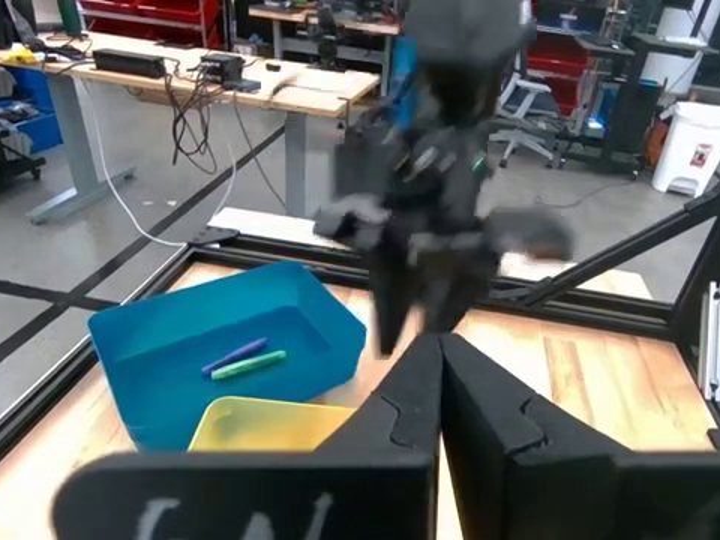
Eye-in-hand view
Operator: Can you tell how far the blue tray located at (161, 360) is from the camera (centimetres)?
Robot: I'd say 58.9 centimetres.
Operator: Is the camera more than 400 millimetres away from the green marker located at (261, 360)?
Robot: yes
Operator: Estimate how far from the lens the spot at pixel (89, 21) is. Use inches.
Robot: 192.0 inches, roughly.
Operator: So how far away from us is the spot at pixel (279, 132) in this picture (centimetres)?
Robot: It's 381.9 centimetres away.
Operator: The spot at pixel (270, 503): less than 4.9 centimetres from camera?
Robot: yes
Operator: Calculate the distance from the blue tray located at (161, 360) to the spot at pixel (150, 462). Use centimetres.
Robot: The distance is about 60.2 centimetres.
